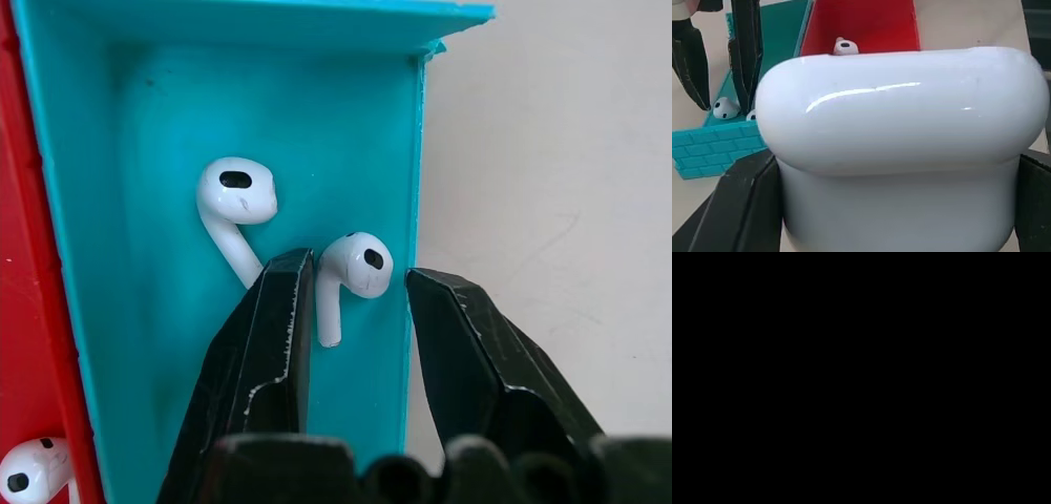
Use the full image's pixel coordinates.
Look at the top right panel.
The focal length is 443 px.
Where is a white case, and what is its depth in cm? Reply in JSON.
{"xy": [904, 158], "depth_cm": 7.6}
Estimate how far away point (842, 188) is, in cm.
8.4
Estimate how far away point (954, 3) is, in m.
0.331
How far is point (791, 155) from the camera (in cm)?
7.5
